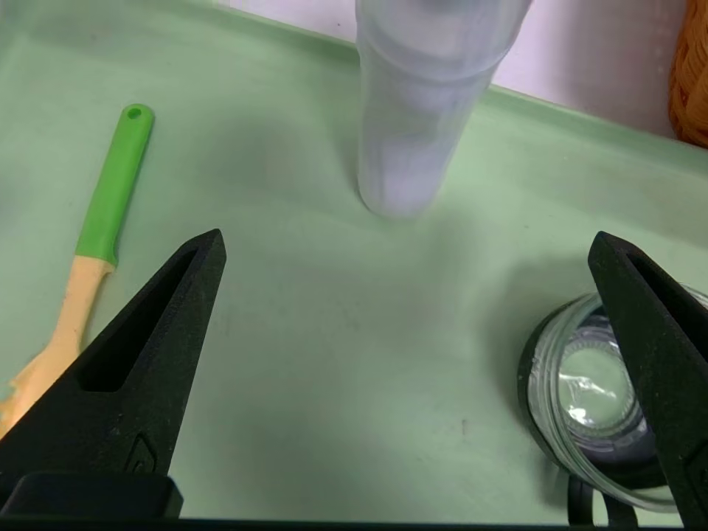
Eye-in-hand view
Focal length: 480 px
Input: Identify the one closer to the camera: point (275,385) or the upright white bottle at (415,126). Format: JSON
Output: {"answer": "upright white bottle at (415,126)"}
Input: camera distance: point (125,439) less than point (526,361)? Format: JSON
Output: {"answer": true}
Input: Of point (377,169) and point (96,130), which sits deeper in the scene? Format: JSON
Output: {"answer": "point (96,130)"}
Input: Roughly how far is point (409,218) from the upright white bottle at (415,126) in the actual scene in centimetres? Format: JSON
Output: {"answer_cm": 8.3}
Input: Distance from camera to point (409,218): does it exceed 40 centimeters? Format: JSON
Output: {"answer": false}
Input: Where along the depth axis is point (496,388), counting from the camera in centimetres? Format: JSON
Output: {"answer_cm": 20.6}
